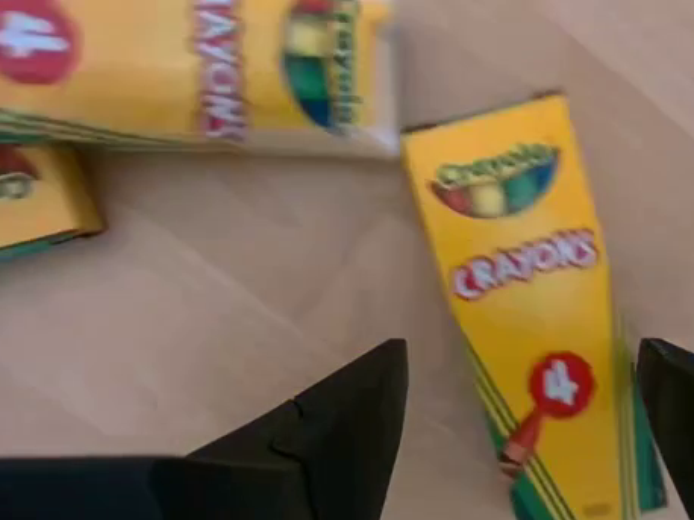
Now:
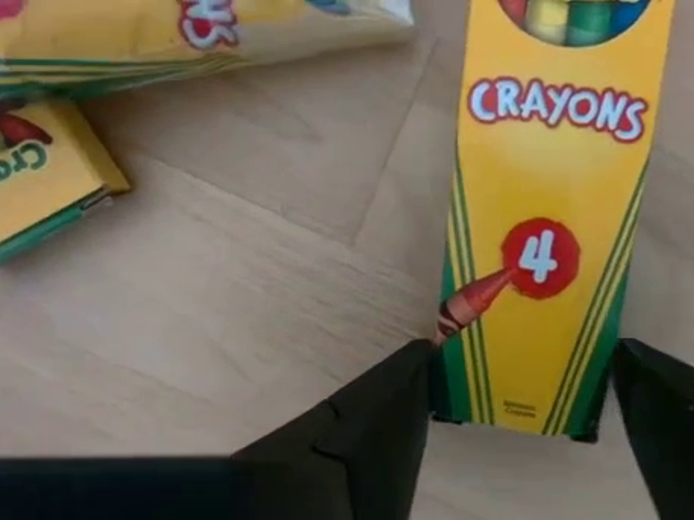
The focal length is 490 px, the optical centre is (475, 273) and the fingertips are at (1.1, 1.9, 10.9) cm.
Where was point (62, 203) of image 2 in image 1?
[32, 235]
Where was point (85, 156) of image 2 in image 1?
[68, 198]
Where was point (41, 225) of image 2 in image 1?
[7, 249]
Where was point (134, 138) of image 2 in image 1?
[119, 187]
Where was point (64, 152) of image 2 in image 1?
[49, 190]
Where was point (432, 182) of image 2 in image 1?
[387, 281]
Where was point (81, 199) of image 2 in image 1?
[51, 235]
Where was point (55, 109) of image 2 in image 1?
[54, 154]
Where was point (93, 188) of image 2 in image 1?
[66, 228]
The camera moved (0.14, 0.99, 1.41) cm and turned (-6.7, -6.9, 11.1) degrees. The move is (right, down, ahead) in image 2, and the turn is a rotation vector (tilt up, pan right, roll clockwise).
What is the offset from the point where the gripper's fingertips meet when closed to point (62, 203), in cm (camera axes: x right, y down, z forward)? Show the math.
Same point in image 1: (32, 235)
Lens distortion: small
Without the rotation = (32, 235) rotated by (6.7, 6.9, -11.1) degrees = (123, 257)
Shift in x = 123 - 62 = 61 px
Pixels from centre = 123 - 475 = -352 px
Depth = (focal length × move right - pixels from centre × move ahead) / shift = (490 × 0.14 - (-352) × 1.41) / 61 = (68.6 - (-496.32)) / 61 = 564.92 / 61 = 9.3 cm
Right of the camera = (x - centre x) × depth / focal length = (62 - 475) × 9.3 / 490 = -7.8 cm
Down from the camera = (y - centre y) × depth / focal length = (203 - 273) × 9.3 / 490 = -1.3 cm
Offset = (right, down, depth) - fingertips = (-7.8, -1.3, 9.3) - (1.1, 1.9, 10.9) = (-8.9, -3.2, -1.6) cm
Would the fingertips close on that exact spot? no
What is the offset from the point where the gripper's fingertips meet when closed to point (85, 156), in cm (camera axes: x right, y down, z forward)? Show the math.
Same point in image 1: (68, 198)
Lens distortion: small
Without the rotation = (68, 198) rotated by (6.7, 6.9, -11.1) degrees = (143, 217)
Shift in y = 217 - 156 = 61 px
Pixels from centre = 217 - 273 = -56 px
Depth = (focal length × move down - pixels from centre × move ahead) / shift = (490 × 0.99 - (-56) × 1.41) / 61 = (485.1 - (-78.96)) / 61 = 564.06 / 61 = 9.2 cm
Right of the camera = (x - centre x) × depth / focal length = (85 - 475) × 9.2 / 490 = -7.3 cm
Down from the camera = (y - centre y) × depth / focal length = (156 - 273) × 9.2 / 490 = -2.2 cm
Offset = (right, down, depth) - fingertips = (-7.3, -2.2, 9.2) - (1.1, 1.9, 10.9) = (-8.4, -4.1, -1.7) cm
Would the fingertips close on that exact spot? no
